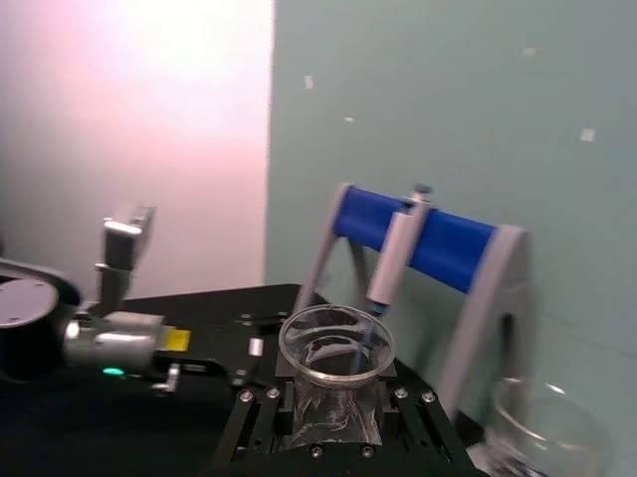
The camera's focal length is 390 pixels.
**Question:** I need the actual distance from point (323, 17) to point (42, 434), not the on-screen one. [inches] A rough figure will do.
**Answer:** 32 inches

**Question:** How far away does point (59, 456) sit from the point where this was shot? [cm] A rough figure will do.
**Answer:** 39 centimetres

